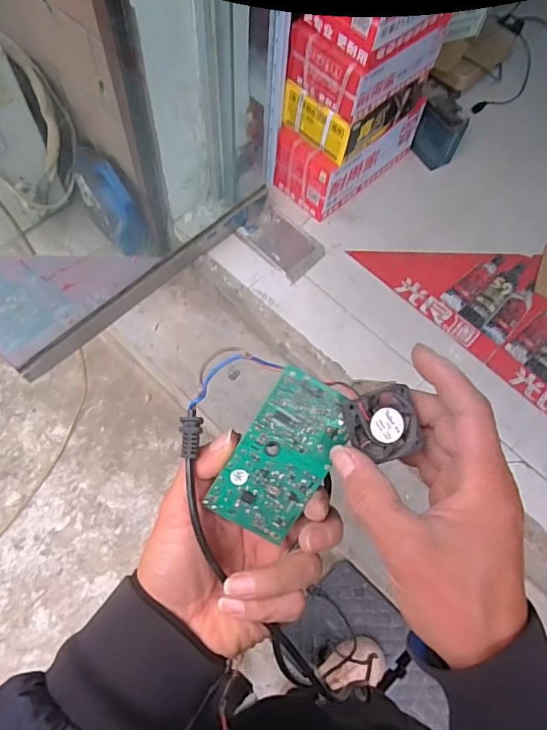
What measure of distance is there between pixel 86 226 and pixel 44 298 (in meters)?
0.605

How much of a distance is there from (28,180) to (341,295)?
910mm

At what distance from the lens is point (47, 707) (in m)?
0.275

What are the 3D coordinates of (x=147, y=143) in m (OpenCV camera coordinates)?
(-0.287, -0.506, 1.162)

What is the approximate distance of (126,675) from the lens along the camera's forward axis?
287mm

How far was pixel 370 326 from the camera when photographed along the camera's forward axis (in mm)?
1304

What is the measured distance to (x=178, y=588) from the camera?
0.301 m

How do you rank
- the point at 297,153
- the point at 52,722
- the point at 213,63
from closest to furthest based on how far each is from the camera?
the point at 52,722 → the point at 213,63 → the point at 297,153

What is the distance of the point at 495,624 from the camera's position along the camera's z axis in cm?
24.4

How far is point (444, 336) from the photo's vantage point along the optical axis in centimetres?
129.2

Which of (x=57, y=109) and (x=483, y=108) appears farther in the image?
(x=483, y=108)

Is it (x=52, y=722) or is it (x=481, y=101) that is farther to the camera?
(x=481, y=101)

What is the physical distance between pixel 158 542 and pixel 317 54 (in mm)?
1092

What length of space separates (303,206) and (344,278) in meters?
0.250

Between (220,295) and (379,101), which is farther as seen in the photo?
(220,295)

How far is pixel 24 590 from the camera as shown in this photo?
1302 mm

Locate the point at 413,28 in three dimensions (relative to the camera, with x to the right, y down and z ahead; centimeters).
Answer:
(28.3, -67.8, 102.7)

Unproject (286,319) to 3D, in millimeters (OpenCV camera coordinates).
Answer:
(34, -118, 1307)

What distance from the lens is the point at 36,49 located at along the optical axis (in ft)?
4.181

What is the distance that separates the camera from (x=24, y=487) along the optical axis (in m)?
1.392

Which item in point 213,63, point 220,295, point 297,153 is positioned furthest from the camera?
point 220,295

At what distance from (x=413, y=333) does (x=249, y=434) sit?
41.94 inches

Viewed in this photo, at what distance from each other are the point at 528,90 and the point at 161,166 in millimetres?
1218
